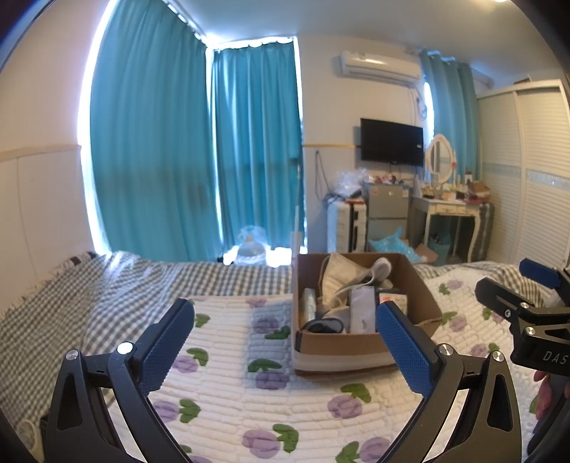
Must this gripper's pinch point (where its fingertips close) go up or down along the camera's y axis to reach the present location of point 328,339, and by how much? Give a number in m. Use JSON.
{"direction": "down", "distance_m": 0.081}

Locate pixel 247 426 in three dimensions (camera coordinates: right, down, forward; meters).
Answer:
(-0.045, 0.235, 0.201)

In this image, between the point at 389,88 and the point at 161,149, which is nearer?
the point at 161,149

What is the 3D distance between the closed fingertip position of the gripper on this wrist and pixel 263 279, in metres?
0.40

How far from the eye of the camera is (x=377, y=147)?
183.0cm

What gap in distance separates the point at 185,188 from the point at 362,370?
165.6 centimetres

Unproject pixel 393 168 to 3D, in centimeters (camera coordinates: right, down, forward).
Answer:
(110.1, -71.7, 191.6)

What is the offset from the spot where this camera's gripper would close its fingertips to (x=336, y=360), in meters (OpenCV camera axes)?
(0.071, 0.125, 0.125)

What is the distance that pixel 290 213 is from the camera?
2246mm

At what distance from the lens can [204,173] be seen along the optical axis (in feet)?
6.15

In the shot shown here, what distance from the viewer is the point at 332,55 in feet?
5.29

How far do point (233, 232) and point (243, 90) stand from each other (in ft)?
4.96

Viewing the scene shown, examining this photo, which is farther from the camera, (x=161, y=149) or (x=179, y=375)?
(x=161, y=149)

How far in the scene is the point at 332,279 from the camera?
36.2 cm

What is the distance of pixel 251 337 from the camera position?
1.176 feet

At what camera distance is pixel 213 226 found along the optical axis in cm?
206.7

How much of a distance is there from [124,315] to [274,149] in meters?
2.03

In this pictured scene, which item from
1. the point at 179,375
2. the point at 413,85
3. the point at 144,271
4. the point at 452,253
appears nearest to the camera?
the point at 179,375

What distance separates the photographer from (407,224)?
185.2cm

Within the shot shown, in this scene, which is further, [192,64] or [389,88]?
[389,88]

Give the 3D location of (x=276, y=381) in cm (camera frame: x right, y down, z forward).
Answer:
(-1.0, 20.7, 27.6)

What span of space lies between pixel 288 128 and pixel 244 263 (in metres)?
1.38

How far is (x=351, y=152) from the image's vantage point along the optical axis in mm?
1927

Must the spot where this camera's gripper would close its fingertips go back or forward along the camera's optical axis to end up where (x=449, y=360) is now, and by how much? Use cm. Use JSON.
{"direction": "back", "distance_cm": 7.6}

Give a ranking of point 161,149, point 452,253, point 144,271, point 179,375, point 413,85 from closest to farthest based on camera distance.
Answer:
1. point 179,375
2. point 144,271
3. point 161,149
4. point 413,85
5. point 452,253

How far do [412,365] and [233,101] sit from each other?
2395 millimetres

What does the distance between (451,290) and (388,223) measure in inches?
57.82
